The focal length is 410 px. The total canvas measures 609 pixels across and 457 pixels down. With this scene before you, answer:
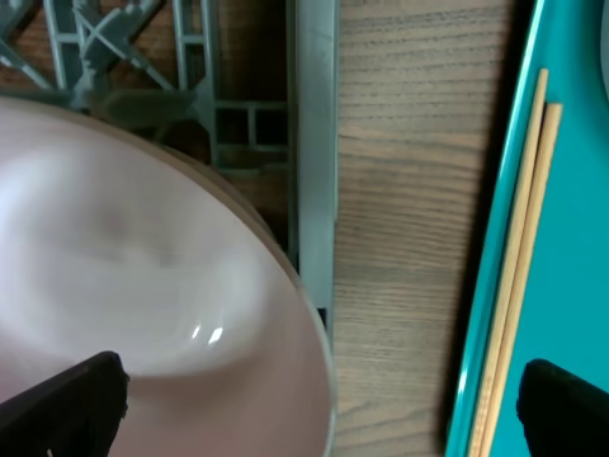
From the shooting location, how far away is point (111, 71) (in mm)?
188

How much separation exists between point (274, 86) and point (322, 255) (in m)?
0.112

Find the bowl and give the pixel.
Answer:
[84, 255]

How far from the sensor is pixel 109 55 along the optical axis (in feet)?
0.584

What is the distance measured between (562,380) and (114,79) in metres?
0.201

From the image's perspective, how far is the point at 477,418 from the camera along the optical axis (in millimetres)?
244

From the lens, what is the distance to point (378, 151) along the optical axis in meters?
0.205

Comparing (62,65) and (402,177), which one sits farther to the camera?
(402,177)

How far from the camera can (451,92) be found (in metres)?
0.195

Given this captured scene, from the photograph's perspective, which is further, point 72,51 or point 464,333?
point 464,333

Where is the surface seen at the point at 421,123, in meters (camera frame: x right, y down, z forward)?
(0.058, -0.051, 0.200)

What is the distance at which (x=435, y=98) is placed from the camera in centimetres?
19.6

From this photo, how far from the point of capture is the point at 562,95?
0.191 metres

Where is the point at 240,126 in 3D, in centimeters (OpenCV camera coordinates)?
(-2.8, -4.6, 18.6)

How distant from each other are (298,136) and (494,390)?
0.213 metres

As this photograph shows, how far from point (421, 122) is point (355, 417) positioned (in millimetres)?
180

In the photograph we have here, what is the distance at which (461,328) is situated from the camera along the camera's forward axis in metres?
0.235
